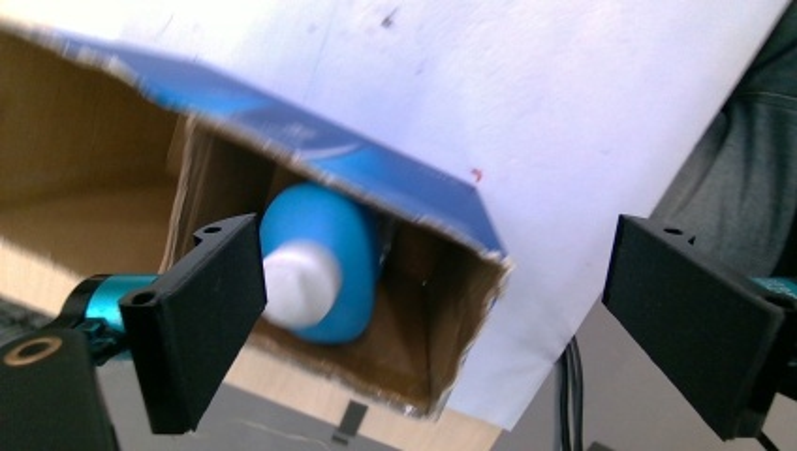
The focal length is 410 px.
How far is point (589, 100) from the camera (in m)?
0.313
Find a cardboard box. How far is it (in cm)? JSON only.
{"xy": [125, 113], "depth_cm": 28.7}
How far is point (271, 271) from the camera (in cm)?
15.4
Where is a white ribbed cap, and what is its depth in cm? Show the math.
Location: (303, 277)
Edge pixels: (302, 241), (302, 326)
Size in the image = 326 − 241 = 85 px
Actual size ≈ 3.3 cm
Depth = focal length × actual size ÷ size in the image = 410 × 3.3 ÷ 85 = 15.9 cm
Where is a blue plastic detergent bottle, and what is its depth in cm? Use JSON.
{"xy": [320, 230], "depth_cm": 17.7}
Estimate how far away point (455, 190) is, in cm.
27.8
